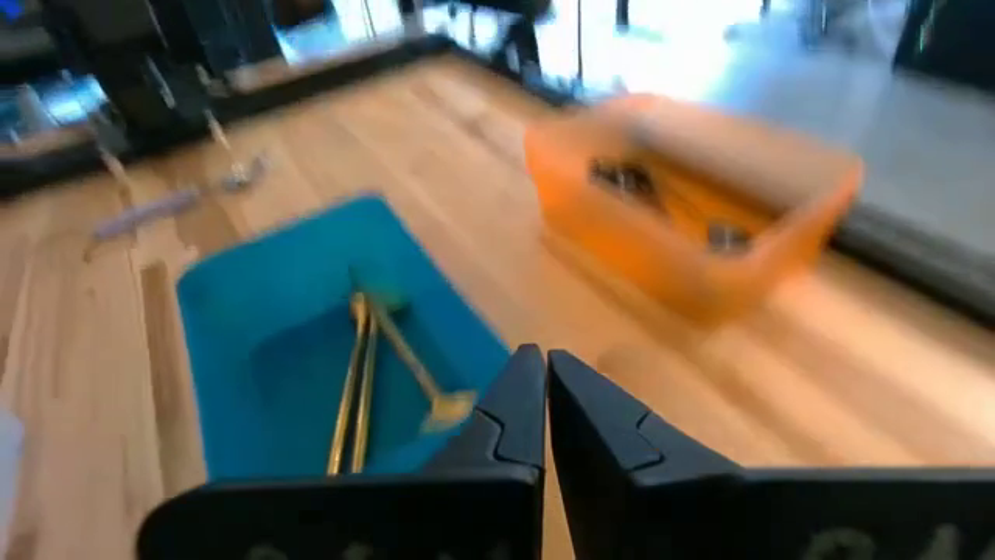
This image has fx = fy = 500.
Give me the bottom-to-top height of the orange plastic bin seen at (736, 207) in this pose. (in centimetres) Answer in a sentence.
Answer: It's 6.5 cm tall.
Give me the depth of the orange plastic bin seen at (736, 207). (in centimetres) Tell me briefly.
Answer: 37.2 cm or so.
